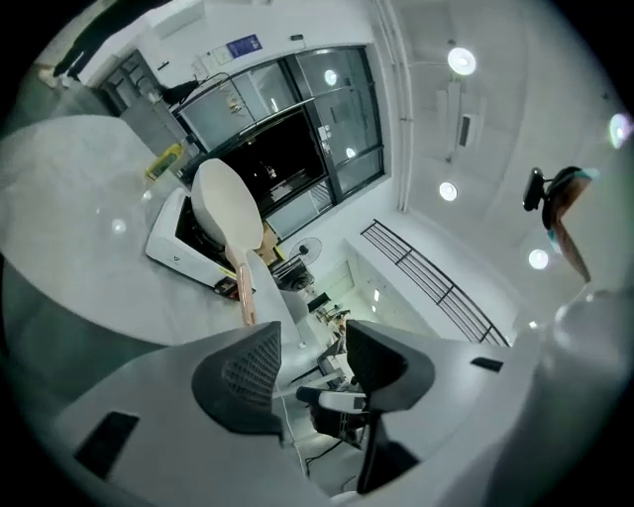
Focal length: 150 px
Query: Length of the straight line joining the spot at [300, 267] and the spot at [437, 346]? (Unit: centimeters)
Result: 355.5
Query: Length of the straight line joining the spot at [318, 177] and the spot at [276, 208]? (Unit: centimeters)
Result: 111.9
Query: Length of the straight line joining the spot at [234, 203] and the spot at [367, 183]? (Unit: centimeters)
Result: 419.7
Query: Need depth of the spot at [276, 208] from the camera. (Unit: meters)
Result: 3.023
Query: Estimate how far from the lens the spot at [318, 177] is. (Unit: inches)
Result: 120.1
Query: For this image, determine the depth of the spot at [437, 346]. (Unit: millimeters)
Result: 46
